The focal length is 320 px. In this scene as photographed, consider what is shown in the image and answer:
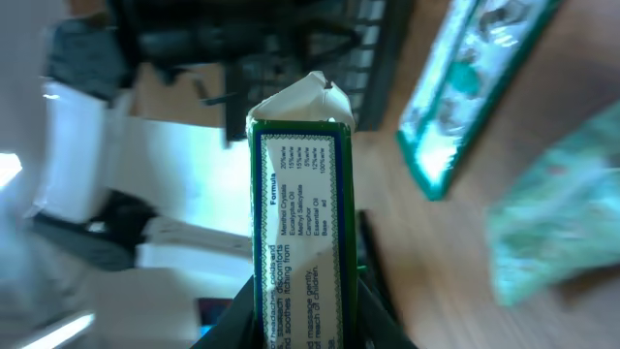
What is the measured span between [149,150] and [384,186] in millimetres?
2157

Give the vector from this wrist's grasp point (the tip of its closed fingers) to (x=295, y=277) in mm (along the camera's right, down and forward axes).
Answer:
(-2, -13, -28)

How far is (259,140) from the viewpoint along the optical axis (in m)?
0.072

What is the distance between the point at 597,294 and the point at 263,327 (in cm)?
21.3

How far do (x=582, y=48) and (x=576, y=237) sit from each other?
0.123 m

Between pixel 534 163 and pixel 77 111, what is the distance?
1.276 feet

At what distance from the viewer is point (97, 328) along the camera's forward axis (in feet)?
8.385

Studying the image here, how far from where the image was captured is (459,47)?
0.993 feet

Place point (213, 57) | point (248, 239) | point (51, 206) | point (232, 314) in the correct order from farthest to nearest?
point (248, 239), point (51, 206), point (213, 57), point (232, 314)

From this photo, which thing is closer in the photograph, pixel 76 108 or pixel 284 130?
pixel 284 130

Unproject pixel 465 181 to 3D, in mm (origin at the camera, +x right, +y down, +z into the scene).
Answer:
(156, 8, 308)

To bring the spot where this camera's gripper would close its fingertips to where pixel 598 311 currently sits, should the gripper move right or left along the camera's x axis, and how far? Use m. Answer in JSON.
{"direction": "right", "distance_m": 0.167}

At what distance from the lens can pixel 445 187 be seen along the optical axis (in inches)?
13.27

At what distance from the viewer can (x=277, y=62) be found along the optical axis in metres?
0.316

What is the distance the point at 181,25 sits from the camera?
26.7cm

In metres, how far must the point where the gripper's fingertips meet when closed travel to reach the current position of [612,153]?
0.170

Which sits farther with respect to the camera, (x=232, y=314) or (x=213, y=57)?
(x=213, y=57)

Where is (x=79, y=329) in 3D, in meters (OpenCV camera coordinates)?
(-1.817, 1.245, 2.488)

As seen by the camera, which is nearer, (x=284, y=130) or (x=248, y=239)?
(x=284, y=130)

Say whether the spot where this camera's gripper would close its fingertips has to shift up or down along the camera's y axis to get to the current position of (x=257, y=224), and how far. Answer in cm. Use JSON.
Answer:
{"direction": "up", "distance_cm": 2.4}

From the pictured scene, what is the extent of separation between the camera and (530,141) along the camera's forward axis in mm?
234

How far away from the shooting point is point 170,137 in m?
2.224

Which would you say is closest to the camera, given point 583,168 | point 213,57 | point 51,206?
point 583,168

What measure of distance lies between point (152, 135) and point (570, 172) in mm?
2419

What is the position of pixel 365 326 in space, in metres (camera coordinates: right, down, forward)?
(0.012, 0.031, 0.063)

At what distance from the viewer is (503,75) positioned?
0.835ft

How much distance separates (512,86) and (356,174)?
0.455m
